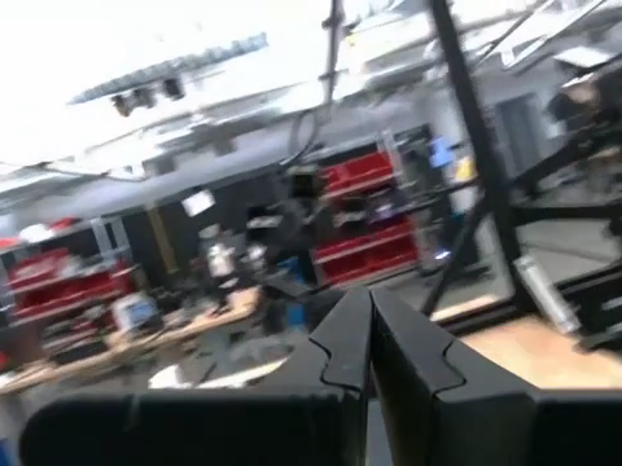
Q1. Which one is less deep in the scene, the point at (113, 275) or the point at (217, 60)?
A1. The point at (217, 60).

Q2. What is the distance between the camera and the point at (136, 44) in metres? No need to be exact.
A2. About 3.2 metres.

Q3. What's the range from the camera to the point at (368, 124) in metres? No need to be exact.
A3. About 4.6 metres.

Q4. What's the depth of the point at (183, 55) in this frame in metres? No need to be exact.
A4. About 3.5 metres.

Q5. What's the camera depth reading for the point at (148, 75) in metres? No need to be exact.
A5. About 3.6 metres.

